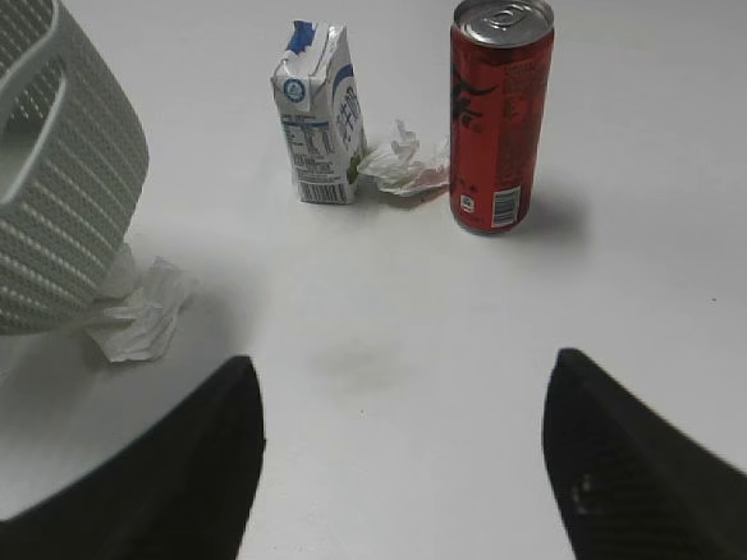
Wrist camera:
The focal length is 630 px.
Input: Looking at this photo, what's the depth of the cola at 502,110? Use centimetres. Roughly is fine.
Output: 35 cm
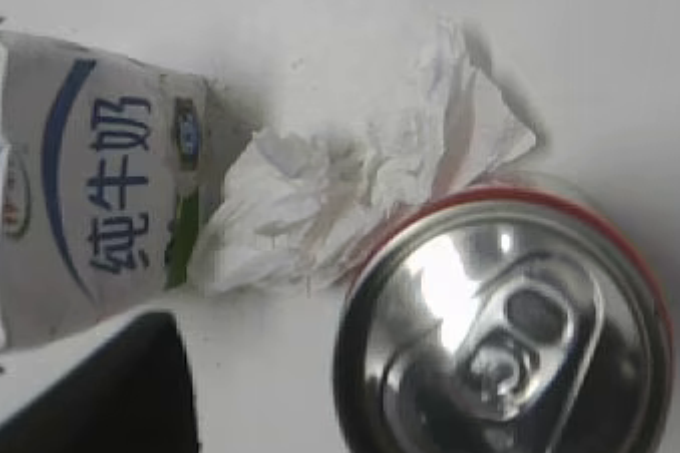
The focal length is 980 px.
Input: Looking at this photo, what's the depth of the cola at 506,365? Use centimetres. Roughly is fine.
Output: 15 cm
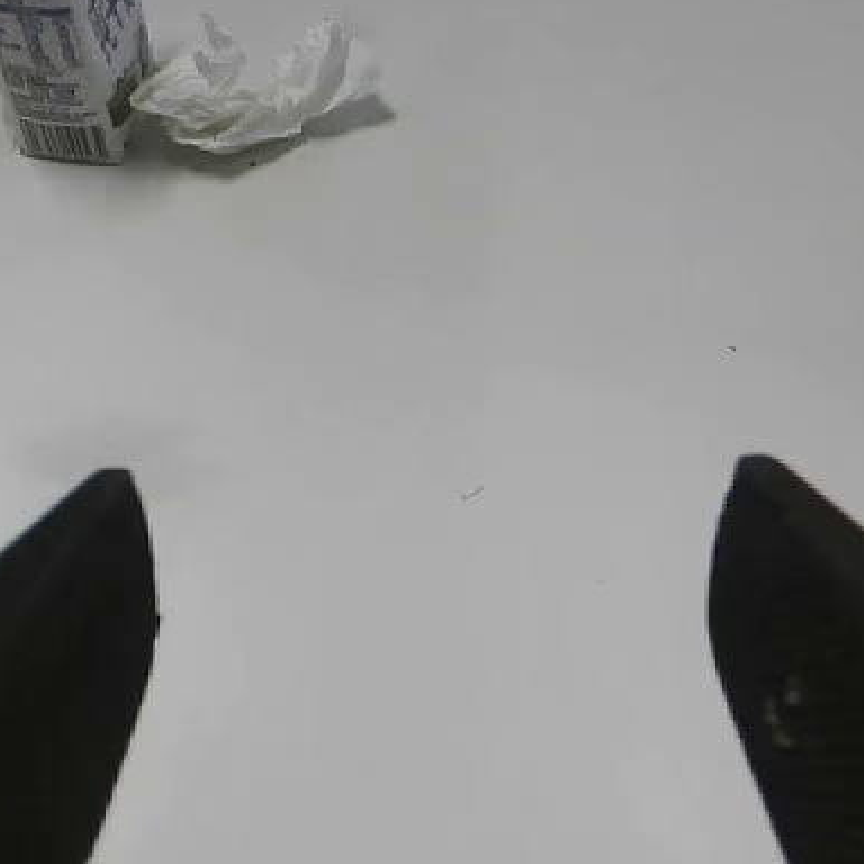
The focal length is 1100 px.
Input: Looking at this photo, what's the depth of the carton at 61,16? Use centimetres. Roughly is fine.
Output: 38 cm
